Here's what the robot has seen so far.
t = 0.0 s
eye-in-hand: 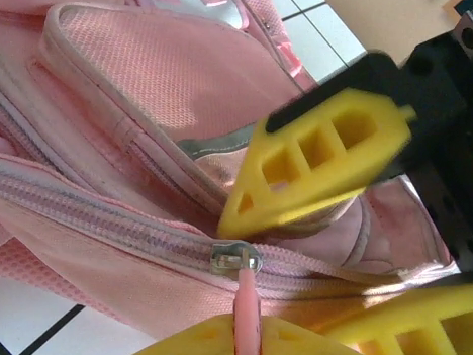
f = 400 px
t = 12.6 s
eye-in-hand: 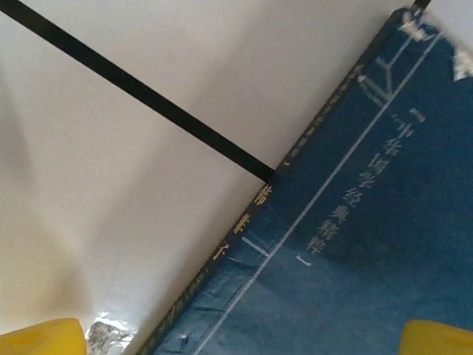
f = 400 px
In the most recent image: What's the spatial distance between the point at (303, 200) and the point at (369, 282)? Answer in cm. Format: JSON {"answer_cm": 3.0}
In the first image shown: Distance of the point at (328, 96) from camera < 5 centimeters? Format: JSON {"answer": false}
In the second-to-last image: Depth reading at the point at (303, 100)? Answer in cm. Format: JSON {"answer_cm": 11.7}
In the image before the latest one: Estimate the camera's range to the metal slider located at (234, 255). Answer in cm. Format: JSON {"answer_cm": 9.8}
